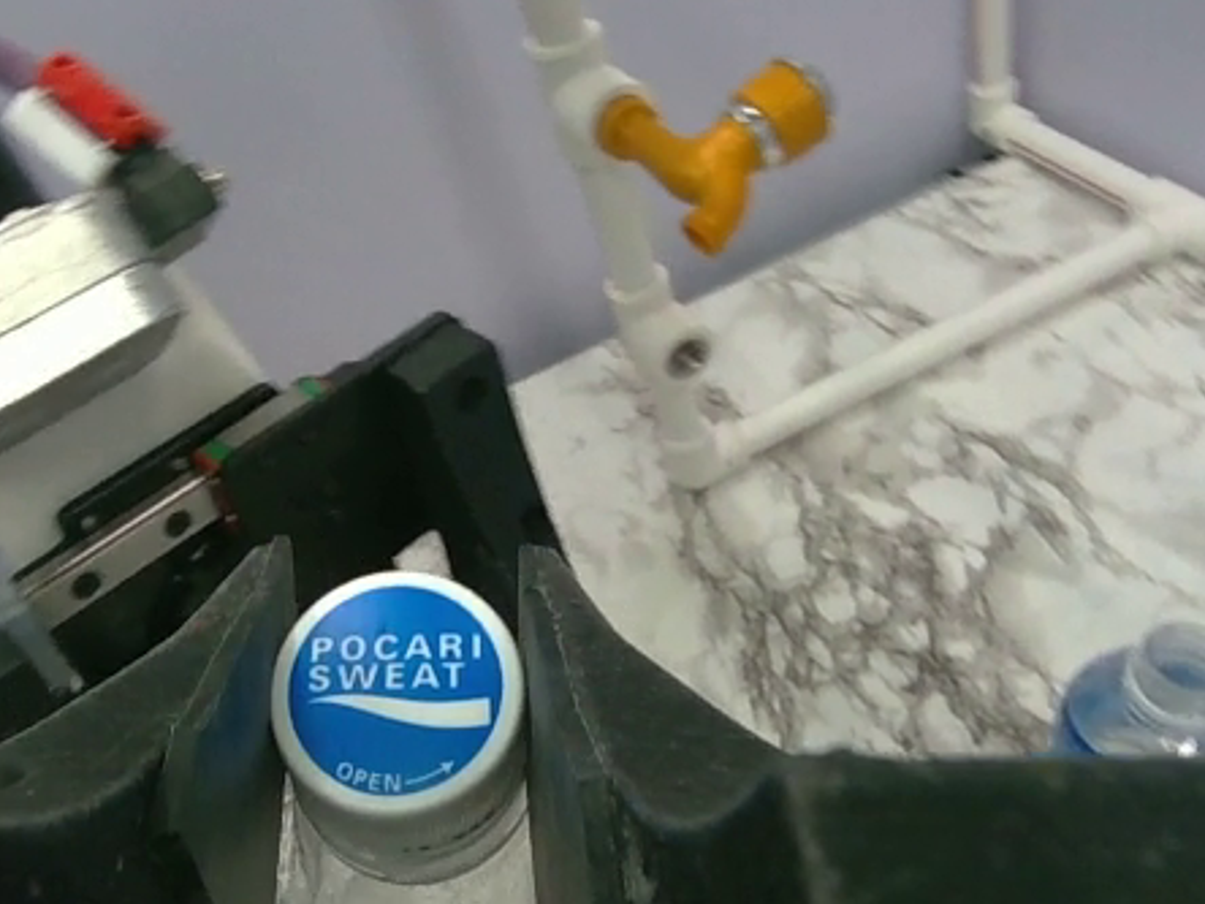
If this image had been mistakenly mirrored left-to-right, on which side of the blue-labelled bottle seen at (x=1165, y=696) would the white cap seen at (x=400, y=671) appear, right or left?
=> right
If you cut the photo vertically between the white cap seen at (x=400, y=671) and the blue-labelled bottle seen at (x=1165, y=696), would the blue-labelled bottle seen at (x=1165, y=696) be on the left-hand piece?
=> no
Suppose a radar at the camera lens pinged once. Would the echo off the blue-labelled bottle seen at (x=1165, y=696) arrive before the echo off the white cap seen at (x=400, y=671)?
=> no
